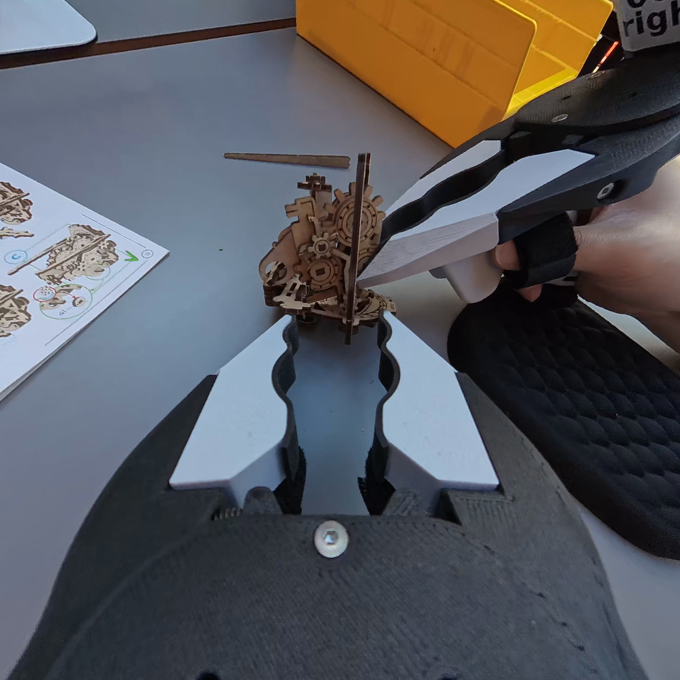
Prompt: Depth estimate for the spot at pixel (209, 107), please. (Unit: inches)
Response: 10

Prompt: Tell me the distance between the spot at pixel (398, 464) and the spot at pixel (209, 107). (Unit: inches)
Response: 13

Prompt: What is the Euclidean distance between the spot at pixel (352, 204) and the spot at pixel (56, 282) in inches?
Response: 7

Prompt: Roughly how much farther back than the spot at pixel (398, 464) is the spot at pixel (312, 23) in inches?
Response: 10

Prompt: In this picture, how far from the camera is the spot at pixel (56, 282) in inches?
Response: 6

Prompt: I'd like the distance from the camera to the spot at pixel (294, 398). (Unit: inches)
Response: 6

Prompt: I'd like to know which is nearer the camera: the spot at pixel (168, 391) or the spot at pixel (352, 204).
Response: spot at pixel (352, 204)

